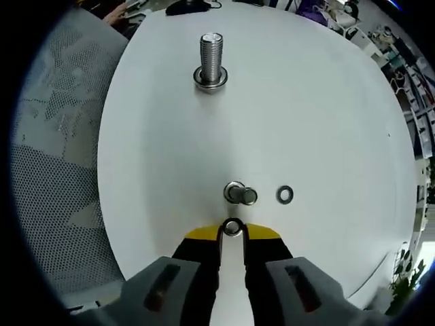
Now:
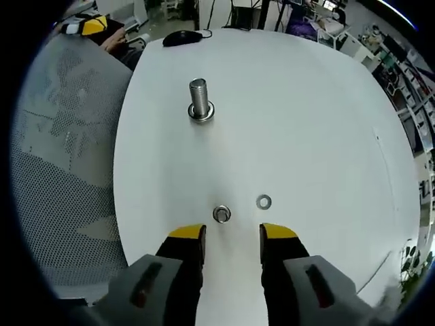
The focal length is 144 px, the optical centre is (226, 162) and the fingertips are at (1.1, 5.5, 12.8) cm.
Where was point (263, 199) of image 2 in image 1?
[284, 190]
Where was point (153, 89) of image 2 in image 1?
[151, 54]
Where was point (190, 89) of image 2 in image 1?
[201, 44]
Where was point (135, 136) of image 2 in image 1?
[126, 105]
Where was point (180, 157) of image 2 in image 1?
[180, 133]
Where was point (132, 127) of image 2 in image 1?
[123, 95]
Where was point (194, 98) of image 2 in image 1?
[204, 58]
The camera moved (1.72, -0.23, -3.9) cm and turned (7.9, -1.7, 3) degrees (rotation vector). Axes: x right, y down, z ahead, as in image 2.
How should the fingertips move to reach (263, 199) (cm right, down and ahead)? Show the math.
Same point in image 1: (284, 190)
Lens distortion: too large to triangulate
Depth ≈ 17.0 cm
Right of the camera ≈ 4.5 cm
Down from the camera ≈ 4.6 cm
Offset = (right, down, depth) - fingertips = (4.5, 4.6, 17.0) - (1.1, 5.5, 12.8) = (3.4, -0.9, 4.2) cm
Is that point where the fingertips would close? no
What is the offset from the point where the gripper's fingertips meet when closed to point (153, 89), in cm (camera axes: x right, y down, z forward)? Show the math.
Same point in image 1: (151, 54)
Lens distortion: too large to triangulate
Depth ≈ 22.1 cm
Right of the camera ≈ -14.0 cm
Down from the camera ≈ -13.8 cm
Offset = (right, down, depth) - fingertips = (-14.0, -13.8, 22.1) - (1.1, 5.5, 12.8) = (-15.1, -19.3, 9.3) cm
Is that point where the fingertips would close? no
